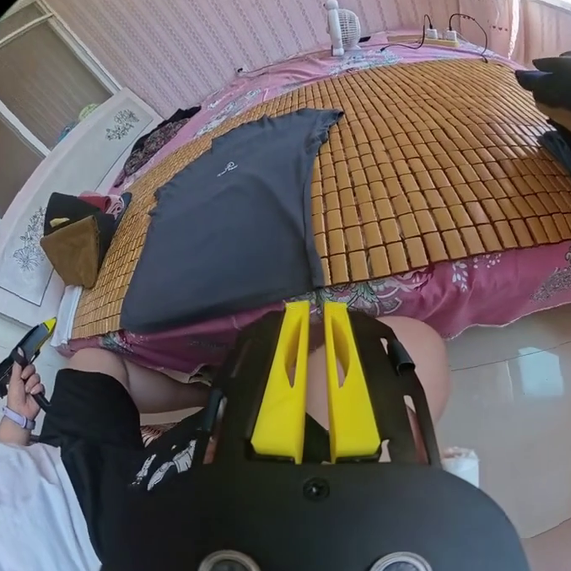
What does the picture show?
A dark T-shirt lies spread out on a bed, with a person sitting beside it and a black and yellow gripper in the foreground.

For this image, determine the depth of the mat at [435, 169]. Give it in cm.
From the lens, the mat at [435, 169] is about 26.0 cm away.

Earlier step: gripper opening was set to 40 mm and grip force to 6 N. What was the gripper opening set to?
The gripper opening was set to 40 mm.

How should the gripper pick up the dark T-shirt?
Pinch a hem or sleeve edge gently and lift slowly so the fabric doesn't bunch up.

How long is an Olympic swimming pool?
50 metres

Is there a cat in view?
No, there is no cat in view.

